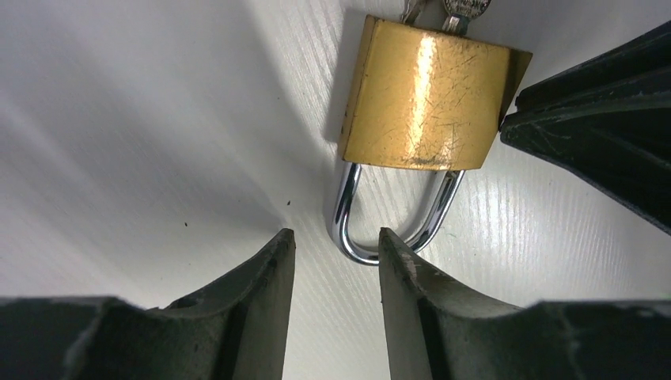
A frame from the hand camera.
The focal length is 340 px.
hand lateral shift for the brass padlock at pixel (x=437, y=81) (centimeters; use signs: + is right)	3.6
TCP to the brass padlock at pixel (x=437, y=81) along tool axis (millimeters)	24
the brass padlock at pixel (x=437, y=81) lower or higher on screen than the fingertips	higher
